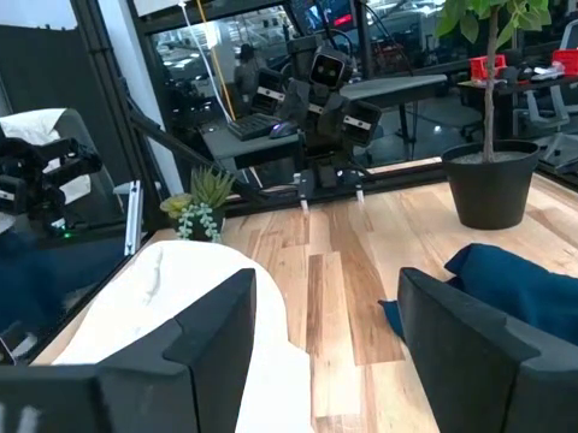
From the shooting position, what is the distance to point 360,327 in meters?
0.38

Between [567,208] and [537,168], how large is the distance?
18.5 cm

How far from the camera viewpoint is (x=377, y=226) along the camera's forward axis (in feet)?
1.97

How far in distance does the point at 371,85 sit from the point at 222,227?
2.989 ft

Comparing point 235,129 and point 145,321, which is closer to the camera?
point 145,321

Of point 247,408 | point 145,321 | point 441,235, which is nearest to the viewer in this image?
point 247,408

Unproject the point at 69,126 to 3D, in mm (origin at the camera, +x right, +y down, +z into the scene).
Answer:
(-999, -408, 1781)

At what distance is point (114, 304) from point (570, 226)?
0.58 meters

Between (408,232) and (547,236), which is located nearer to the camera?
(547,236)

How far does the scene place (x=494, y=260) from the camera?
0.37 metres

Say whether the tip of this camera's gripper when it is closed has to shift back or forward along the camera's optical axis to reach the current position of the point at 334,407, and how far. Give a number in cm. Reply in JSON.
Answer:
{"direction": "forward", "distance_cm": 18.9}

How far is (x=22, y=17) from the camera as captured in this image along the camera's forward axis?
282.2cm

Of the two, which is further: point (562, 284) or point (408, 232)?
point (408, 232)

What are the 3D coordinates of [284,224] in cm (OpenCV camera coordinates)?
(-0.7, 1.4, 68.4)

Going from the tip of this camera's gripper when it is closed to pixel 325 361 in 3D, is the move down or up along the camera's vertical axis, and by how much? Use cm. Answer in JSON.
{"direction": "down", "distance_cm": 11.0}

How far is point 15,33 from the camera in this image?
268.0cm

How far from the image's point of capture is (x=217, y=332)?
6.9 cm

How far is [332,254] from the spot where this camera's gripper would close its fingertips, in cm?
43.8

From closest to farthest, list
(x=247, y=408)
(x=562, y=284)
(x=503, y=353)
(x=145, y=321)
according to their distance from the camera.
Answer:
(x=503, y=353)
(x=247, y=408)
(x=562, y=284)
(x=145, y=321)

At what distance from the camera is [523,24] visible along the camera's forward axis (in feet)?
1.46

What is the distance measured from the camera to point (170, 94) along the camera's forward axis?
355.1cm

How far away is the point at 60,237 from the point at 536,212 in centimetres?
87.8

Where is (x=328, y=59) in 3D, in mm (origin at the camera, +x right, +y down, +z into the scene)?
(57, -229, 568)

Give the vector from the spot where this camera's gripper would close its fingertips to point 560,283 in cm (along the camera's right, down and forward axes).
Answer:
(23.1, 4.1, 23.3)

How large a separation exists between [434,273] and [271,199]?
39.6cm

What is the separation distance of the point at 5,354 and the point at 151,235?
387 millimetres

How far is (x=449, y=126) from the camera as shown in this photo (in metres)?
3.64
